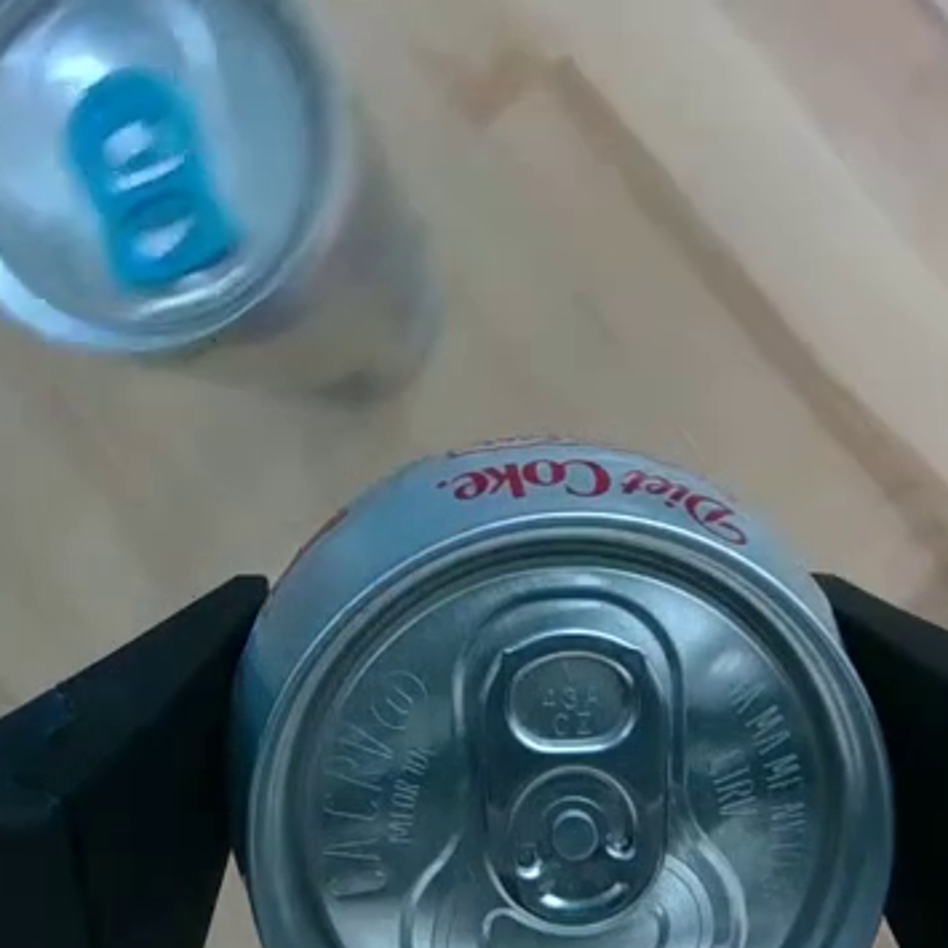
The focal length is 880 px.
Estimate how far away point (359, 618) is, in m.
0.074
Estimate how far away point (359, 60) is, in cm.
28.4
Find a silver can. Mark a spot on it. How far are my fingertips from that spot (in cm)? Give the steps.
Where the fingertips would meet: at (553, 630), depth ~ 10.9 cm
Silver can: at (564, 770), depth ~ 7.4 cm
Ahead = object depth - fingertip depth = 7.4 - 10.9 = -3.5 cm
Right of the fingertips ~ -0.2 cm
Down from the fingertips ~ 0.6 cm
Straight-line distance = sqrt(ahead**2 + right**2 + down**2) = sqrt((-3.5)**2 + (-0.2)**2 + 0.6**2) = 3.6 cm
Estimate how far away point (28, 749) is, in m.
0.065
